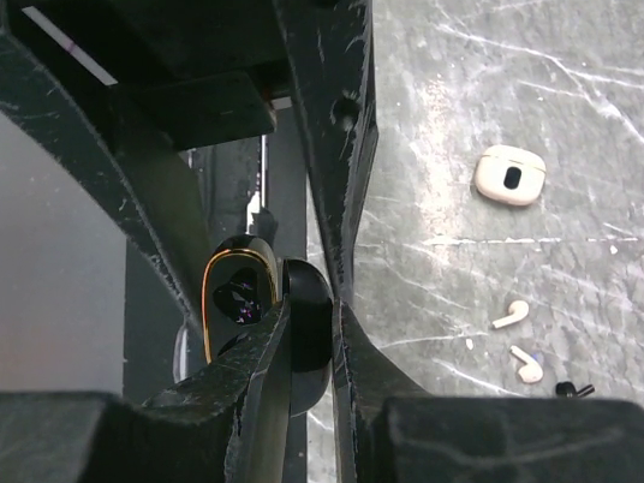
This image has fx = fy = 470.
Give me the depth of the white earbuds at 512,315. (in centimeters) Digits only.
37.0
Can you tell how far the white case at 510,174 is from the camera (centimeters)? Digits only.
37.8
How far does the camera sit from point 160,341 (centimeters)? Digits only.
39.9
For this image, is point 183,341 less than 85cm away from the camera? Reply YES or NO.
YES
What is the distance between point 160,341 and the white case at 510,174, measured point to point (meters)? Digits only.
0.320
